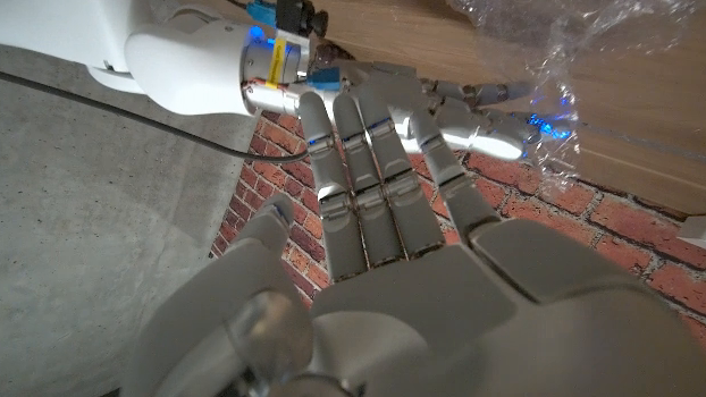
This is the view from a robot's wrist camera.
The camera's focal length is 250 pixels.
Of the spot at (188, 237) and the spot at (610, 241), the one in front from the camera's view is the spot at (610, 241).
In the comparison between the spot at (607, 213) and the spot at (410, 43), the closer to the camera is the spot at (410, 43).
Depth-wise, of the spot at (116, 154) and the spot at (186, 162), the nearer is the spot at (116, 154).
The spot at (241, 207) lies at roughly 110.8 centimetres from the camera.
